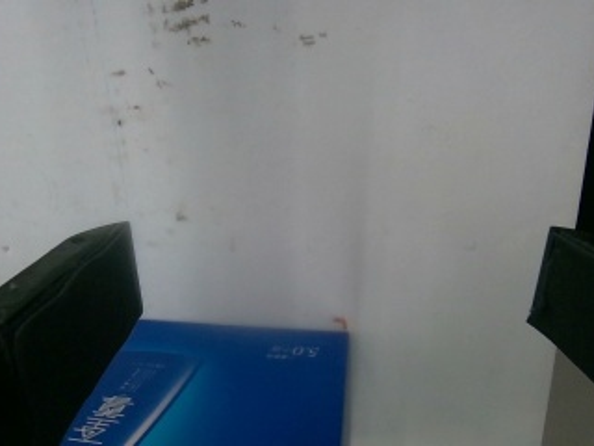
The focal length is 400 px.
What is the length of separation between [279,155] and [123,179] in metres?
0.11

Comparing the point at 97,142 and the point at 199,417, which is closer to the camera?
the point at 199,417

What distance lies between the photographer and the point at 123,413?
0.695 feet

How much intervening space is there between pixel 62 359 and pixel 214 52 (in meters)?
0.22

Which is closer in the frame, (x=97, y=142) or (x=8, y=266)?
(x=97, y=142)

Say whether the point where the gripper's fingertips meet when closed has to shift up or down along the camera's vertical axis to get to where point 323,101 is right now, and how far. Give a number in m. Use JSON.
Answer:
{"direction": "up", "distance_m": 0.081}

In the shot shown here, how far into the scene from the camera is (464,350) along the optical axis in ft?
0.91

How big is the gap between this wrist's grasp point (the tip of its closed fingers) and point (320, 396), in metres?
0.14

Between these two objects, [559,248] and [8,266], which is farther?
[8,266]

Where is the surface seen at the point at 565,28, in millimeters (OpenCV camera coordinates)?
(146, -106, 219)

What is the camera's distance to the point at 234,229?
11.01 inches

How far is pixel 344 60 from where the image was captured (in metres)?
0.24

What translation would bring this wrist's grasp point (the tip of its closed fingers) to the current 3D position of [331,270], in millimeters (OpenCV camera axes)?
(14, 26, 165)

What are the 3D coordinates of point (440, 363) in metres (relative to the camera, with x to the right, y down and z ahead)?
(0.102, 0.099, 0.284)

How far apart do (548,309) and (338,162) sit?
0.18m

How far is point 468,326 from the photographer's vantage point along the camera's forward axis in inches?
10.76

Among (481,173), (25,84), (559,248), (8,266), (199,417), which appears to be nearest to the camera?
(559,248)

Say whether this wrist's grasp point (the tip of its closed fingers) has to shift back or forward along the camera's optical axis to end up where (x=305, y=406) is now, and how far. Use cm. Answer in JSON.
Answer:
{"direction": "forward", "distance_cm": 10.5}

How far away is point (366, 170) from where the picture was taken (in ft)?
0.84

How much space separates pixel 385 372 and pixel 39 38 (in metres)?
0.33

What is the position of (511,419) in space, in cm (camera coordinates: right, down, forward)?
(15.4, 14.1, 28.8)

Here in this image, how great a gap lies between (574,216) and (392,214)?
0.11m

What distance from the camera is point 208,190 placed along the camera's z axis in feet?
0.90

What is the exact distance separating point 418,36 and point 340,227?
12.3cm

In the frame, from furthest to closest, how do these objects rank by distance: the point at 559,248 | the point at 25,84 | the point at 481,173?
1. the point at 25,84
2. the point at 481,173
3. the point at 559,248

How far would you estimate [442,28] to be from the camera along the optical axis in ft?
0.74

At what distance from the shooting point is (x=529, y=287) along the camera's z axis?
260mm
